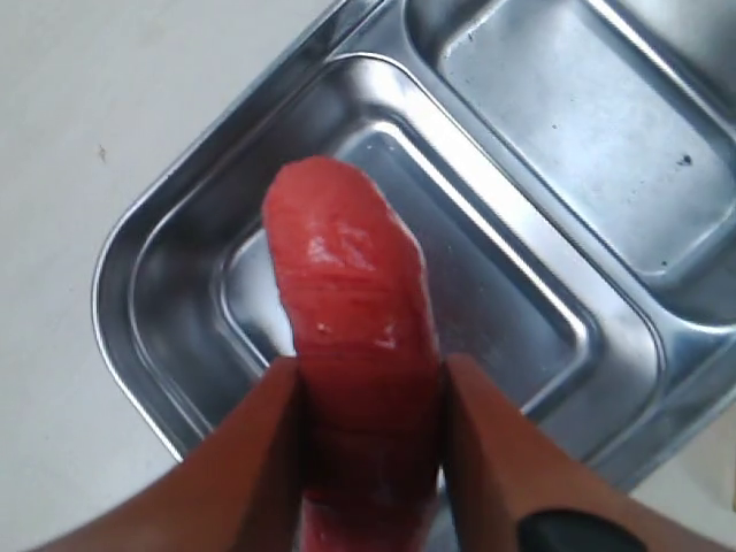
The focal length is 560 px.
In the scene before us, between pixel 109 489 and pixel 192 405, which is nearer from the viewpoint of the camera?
pixel 192 405

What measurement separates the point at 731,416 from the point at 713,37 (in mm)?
131

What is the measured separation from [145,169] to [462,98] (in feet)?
0.433

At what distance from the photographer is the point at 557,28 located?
0.705ft

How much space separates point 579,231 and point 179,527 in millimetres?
182

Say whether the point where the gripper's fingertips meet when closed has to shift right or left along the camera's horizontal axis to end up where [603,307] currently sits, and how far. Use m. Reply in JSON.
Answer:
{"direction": "right", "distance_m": 0.085}

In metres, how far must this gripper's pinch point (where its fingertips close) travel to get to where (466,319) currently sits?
0.104

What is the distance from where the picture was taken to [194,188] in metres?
0.181

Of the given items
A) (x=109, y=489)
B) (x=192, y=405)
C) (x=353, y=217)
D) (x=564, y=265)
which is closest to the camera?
(x=353, y=217)

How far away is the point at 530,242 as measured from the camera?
8.38 inches

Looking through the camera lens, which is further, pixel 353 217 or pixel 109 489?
pixel 109 489

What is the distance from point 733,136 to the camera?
0.205 meters

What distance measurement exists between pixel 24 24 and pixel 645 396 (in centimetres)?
29.0

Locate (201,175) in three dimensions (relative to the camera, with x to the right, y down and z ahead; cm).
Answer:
(-5.2, -2.4, 18.0)

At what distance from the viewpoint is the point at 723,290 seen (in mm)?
202

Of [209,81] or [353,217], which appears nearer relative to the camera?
[353,217]

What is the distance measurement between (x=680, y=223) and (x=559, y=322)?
5.6 cm

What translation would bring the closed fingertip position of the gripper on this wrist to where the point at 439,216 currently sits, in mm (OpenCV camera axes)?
(27, -45, 99)

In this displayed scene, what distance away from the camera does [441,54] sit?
0.221 m

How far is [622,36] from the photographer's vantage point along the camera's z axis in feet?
0.684

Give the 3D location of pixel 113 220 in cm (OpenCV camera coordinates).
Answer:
(-10.5, -1.2, 23.6)

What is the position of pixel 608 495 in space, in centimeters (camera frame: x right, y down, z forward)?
(2.9, 3.0, 6.9)

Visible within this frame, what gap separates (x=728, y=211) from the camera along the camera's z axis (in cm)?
20.6

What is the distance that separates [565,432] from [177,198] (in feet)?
0.524

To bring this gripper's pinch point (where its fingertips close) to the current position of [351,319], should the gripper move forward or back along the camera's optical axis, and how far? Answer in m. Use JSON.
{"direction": "back", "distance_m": 0.022}

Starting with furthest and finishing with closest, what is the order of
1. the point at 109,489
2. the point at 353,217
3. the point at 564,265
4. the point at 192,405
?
the point at 109,489, the point at 564,265, the point at 192,405, the point at 353,217

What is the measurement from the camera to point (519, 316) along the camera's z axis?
0.702 feet
